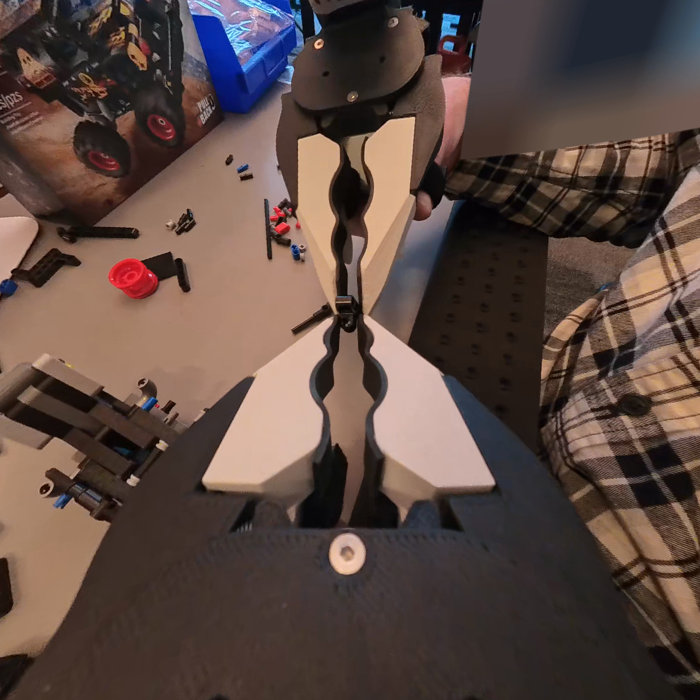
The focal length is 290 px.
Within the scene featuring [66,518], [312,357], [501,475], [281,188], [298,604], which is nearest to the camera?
[298,604]

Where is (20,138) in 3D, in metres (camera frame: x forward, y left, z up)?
(0.249, 0.280, 0.180)

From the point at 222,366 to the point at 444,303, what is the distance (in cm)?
19.1

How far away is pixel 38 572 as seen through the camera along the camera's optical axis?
174 mm

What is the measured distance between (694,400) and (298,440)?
0.590ft

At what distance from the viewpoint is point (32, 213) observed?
320mm

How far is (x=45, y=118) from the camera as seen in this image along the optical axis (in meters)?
0.259

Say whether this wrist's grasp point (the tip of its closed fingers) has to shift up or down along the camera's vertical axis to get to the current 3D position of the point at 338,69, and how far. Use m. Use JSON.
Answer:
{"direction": "up", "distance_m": 0.135}

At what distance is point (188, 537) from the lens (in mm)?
55

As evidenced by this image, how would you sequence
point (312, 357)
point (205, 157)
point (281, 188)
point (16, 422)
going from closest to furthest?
point (312, 357), point (16, 422), point (281, 188), point (205, 157)

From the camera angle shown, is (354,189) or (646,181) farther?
(646,181)

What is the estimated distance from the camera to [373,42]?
0.501ft

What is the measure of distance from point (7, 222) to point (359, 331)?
0.441 metres

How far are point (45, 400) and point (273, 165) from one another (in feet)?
1.163

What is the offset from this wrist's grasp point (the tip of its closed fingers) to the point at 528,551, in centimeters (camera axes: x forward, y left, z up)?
(-9.9, -3.2, -5.2)

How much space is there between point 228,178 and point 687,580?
0.490 m

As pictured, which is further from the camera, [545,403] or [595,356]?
[545,403]

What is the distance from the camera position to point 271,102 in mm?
462

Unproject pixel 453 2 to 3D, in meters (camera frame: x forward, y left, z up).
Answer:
(1.085, -0.383, 1.282)

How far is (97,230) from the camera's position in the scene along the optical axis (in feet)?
1.008

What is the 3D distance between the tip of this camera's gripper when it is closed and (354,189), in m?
0.087

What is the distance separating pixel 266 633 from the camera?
0.041 metres

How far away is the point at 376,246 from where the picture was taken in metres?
0.145

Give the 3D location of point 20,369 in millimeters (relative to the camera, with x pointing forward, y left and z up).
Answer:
(149, 167, -10)

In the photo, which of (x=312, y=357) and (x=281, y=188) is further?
(x=281, y=188)

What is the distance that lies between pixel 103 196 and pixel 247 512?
41.2 centimetres

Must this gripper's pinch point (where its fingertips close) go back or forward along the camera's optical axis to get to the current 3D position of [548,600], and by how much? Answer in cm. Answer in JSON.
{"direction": "back", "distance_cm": 10.8}
